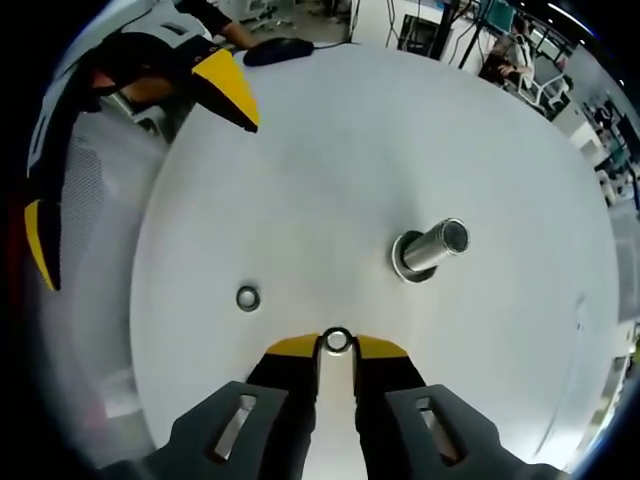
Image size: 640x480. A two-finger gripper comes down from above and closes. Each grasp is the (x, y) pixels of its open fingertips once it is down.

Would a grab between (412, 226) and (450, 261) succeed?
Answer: Yes

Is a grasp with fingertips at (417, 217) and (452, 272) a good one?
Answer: Yes

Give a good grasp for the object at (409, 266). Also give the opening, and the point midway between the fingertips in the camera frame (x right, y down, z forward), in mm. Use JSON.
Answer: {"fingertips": [[420, 294], [429, 212]], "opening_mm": 50, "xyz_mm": [57, 4, 113]}

